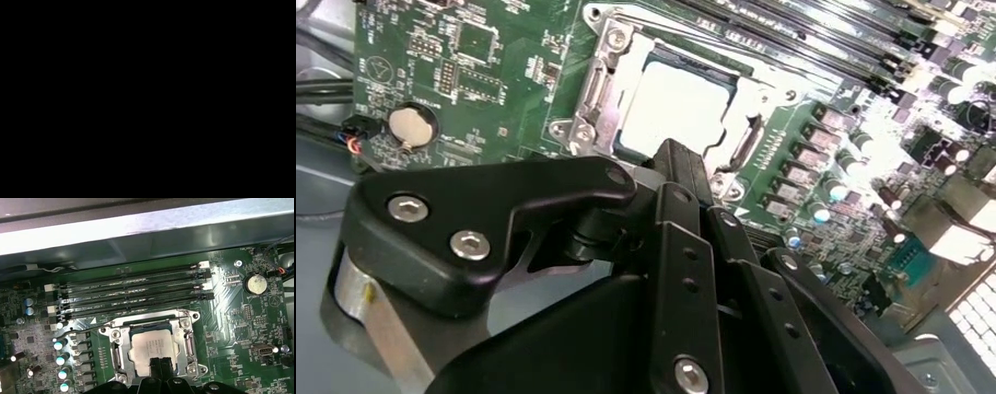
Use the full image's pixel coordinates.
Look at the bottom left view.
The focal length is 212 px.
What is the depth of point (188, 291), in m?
0.215
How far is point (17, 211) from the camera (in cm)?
6.4
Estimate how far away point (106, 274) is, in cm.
21.6
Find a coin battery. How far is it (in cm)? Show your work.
Position in the image: (254, 282)
Edges: (244, 284), (267, 284)
Span in pixels = 267 − 244 = 23 px
True span ≈ 2.3 cm
Depth = focal length × true span / span in pixels = 212 × 2.3 / 23 = 21.2 cm
